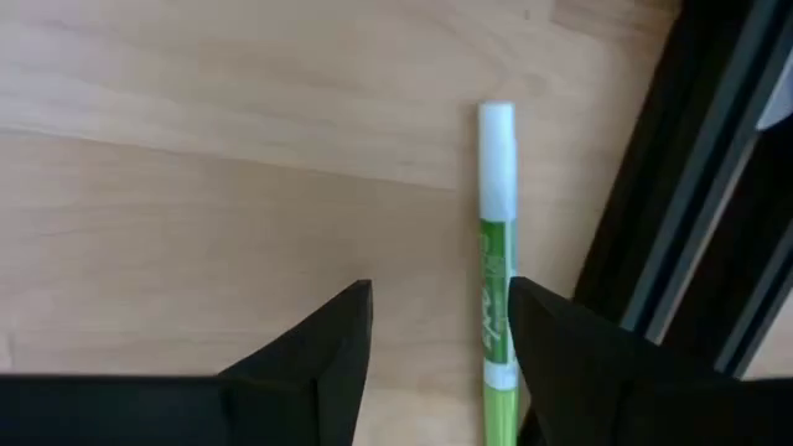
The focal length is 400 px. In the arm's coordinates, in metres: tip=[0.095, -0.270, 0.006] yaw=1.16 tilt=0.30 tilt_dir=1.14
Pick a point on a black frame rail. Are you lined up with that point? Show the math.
Black frame rail: at (694, 200)
Where the gripper would land: (415, 265)
Offset right in the picture ≈ 0.086 m
Offset up in the picture ≈ 0.019 m
Picture right, in the arm's axes = (cos(yaw), sin(yaw)) = (cos(1.16), sin(1.16)) = (0.399, 0.917)
Picture up, in the arm's axes = (-sin(yaw), cos(yaw)) = (-0.917, 0.399)
Move = offset right × picture right + offset up × picture up = 0.086 × (0.399, 0.917) + 0.019 × (-0.917, 0.399) = (0.017, 0.086) m
Goal = tip + move = (0.095, -0.270) + (0.017, 0.086) = (0.112, -0.184) m
Length of the move = √(0.017² + 0.086²) = 0.088 m
Lined up (within 0.02 m)? 0.088 ≥ 0.02, so no
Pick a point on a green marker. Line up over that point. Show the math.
Green marker: at (496, 249)
Where the gripper would land: (415, 265)
Offset right in the picture ≈ 0.024 m
Offset up in the picture ≈ 0.006 m
Picture right, in the arm's axes = (cos(yaw), sin(yaw)) = (cos(1.16), sin(1.16)) = (0.399, 0.917)
Picture up, in the arm's axes = (-sin(yaw), cos(yaw)) = (-0.917, 0.399)
Move = offset right × picture right + offset up × picture up = 0.024 × (0.399, 0.917) + 0.006 × (-0.917, 0.399) = (0.004, 0.024) m
Goal = tip + move = (0.095, -0.270) + (0.004, 0.024) = (0.099, -0.246) m
Length of the move = √(0.004² + 0.024²) = 0.024 m
Already lined up (within 0.02 m)? 0.024 ≥ 0.02, so no
